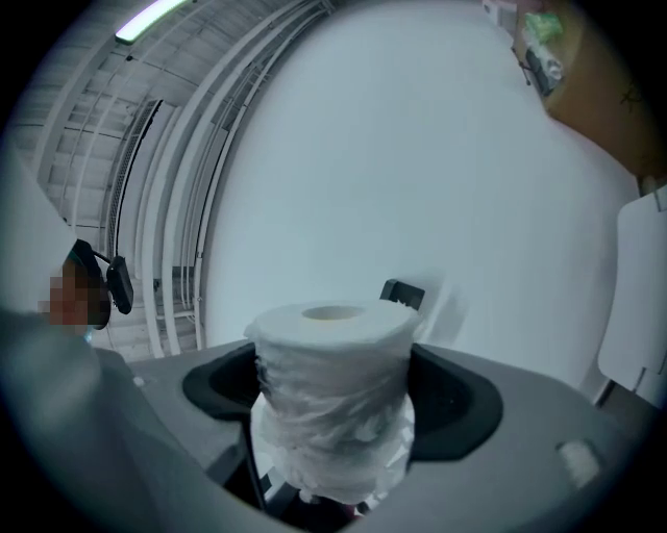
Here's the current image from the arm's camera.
the holder located at (403, 294) → the spot at pixel (314, 199) length = 50 cm
range to the spot at pixel (472, 221) = 35 cm
nearer item, the spot at pixel (206, 173) vs the holder located at (403, 294) = the holder located at (403, 294)
the spot at pixel (314, 199) distance to camera = 62 cm
the spot at pixel (442, 200) depth (from camera) = 39 cm
